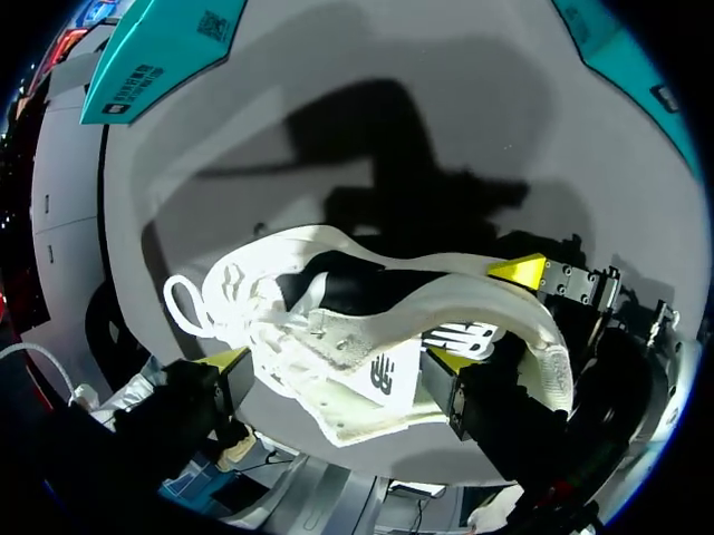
From where this photo was taken, how far away is the point at (203, 333)? No need to be exact.
Answer: roughly 12 inches
how far away is the point at (316, 128) from the camera in this shot
No need to be exact.
Answer: roughly 7 inches
Which is closer: the point at (164, 309), the point at (453, 130)?
Answer: the point at (453, 130)
Kindly provide the distance between the point at (164, 309) and the point at (494, 171). No need to be exact.
Answer: roughly 21 inches
